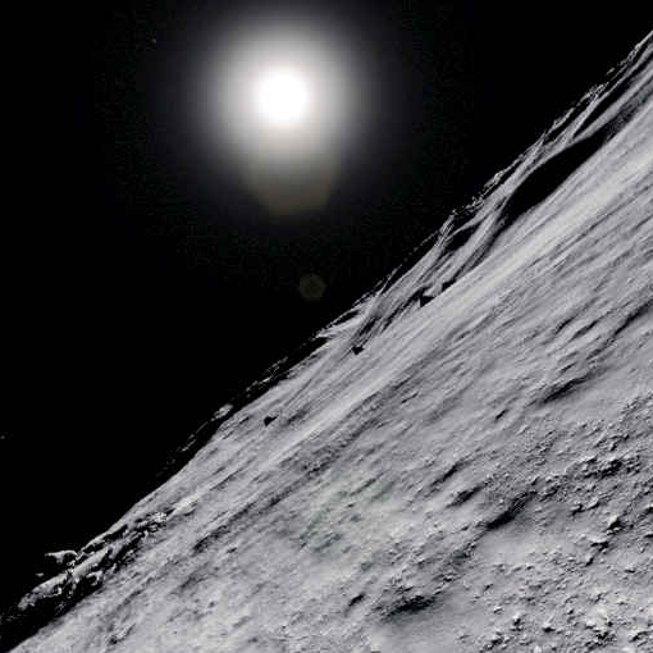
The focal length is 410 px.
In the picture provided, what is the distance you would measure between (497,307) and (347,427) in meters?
8.16

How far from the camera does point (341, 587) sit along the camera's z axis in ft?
22.3

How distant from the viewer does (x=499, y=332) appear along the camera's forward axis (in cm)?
1247

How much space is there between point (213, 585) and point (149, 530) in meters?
32.9

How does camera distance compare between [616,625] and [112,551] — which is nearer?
[616,625]

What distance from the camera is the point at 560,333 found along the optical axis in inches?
345

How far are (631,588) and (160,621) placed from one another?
14100 millimetres

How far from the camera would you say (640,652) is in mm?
2869

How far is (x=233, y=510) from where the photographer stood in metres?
22.3

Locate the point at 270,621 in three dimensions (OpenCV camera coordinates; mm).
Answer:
(-1064, 5662, 7644)

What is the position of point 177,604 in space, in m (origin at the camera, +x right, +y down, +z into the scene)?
(-4.87, 9.13, 13.02)

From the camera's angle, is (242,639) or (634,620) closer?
(634,620)

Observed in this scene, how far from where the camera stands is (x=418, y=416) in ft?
38.3

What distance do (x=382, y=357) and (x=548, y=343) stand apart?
21887 mm

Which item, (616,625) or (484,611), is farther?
(484,611)

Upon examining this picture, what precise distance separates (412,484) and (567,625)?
483 centimetres

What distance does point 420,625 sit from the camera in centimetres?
467

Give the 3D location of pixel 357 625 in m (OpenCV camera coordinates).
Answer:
(0.43, 4.15, 5.55)

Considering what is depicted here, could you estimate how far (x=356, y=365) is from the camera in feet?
129

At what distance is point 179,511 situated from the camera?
131 feet

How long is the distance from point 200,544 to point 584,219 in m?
23.1

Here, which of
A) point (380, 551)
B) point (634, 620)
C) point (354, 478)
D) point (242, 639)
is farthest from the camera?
point (354, 478)

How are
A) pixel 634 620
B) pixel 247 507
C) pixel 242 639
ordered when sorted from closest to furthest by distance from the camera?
pixel 634 620 < pixel 242 639 < pixel 247 507
